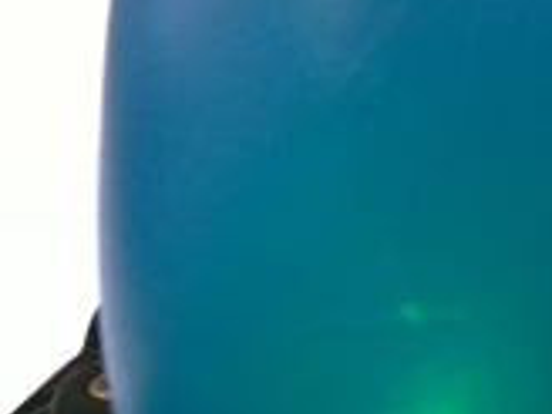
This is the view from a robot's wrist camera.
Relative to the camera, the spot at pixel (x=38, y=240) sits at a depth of 9 in.
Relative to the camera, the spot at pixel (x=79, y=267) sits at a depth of 9 in.
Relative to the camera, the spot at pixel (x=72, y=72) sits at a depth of 11 in.
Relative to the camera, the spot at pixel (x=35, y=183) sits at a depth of 10 in.
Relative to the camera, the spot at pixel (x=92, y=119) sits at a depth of 10 in.
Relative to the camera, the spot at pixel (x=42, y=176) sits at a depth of 10 in.
